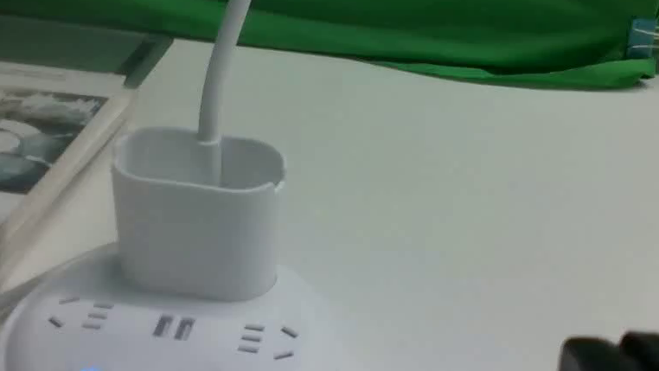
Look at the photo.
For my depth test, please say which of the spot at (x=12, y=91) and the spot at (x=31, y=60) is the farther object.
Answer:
spot at (x=31, y=60)
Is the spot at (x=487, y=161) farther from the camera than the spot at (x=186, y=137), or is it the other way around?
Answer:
spot at (x=487, y=161)
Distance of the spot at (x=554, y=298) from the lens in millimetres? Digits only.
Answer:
386
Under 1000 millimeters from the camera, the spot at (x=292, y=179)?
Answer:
yes
